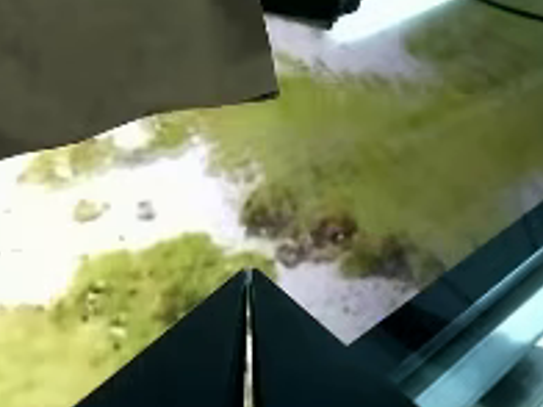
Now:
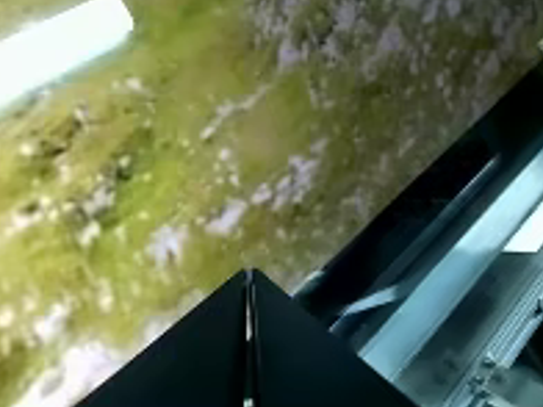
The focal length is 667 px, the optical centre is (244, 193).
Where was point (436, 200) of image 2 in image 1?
[480, 283]
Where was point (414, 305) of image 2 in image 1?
[451, 379]
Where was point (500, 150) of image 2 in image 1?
out of view
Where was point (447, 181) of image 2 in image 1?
[492, 266]
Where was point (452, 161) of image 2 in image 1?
[499, 249]
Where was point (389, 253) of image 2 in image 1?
[431, 325]
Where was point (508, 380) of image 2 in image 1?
out of view
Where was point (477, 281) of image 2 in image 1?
[513, 366]
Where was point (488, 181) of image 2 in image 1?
[531, 273]
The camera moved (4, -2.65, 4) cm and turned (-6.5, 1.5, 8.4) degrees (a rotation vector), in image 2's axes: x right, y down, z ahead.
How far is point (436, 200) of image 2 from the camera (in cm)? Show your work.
Match in image 1: (480, 283)
Lens distortion: small
With the camera's turn undone = (480, 283) rotated by (6.5, -1.5, -8.4) degrees = (464, 173)
Disparity in x = 464 - 436 = 28 px
Pixels from centre = 464 - 244 = 220 px
Depth = (focal length * move right - pixels from centre * move ahead) / disparity = (667 * 4 - 220 * 4) / 28 = (2668 - 880) / 28 = 1788 / 28 = 63.9 cm
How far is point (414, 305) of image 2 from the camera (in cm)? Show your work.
Match in image 1: (451, 379)
Lens distortion: small
With the camera's turn undone = (451, 379) rotated by (6.5, -1.5, -8.4) degrees = (446, 269)
Disparity in y = 269 - 305 = -36 px
Pixels from centre = 269 - 193 = 76 px
Depth = (focal length * move down - pixels from centre * move ahead) / disparity = (667 * (-2.65) - 76 * 4) / (-36) = (-1767.55 - 304) / (-36) = -2071.55 / (-36) = 57.5 cm
